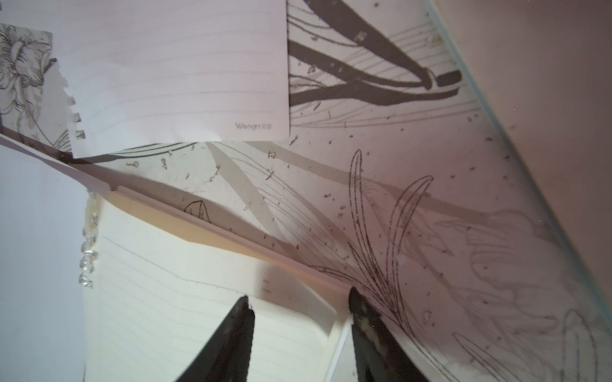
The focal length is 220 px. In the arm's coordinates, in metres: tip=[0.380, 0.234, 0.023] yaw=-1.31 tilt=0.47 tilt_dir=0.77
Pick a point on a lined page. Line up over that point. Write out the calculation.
Lined page: pixel (173, 70)
Spot straight below the gripper: (308, 292)
Error right in the image ~ -0.071 m
Error up in the image ~ 0.106 m
Image right, in the arm's axes = (cos(yaw), sin(yaw)) = (cos(-1.31), sin(-1.31)) = (0.258, -0.966)
Image up, in the arm's axes = (-sin(yaw), cos(yaw)) = (0.966, 0.258)
Move = error right * image right + error up * image up = -0.071 * (0.258, -0.966) + 0.106 * (0.966, 0.258) = (0.084, 0.096) m
Target = tip + move = (0.380, 0.234) + (0.084, 0.096) = (0.464, 0.330) m
Distance to move = sqrt(0.084**2 + 0.096**2) = 0.128 m
Lined up already (within 0.02 m)? 0.128 >= 0.02, so no
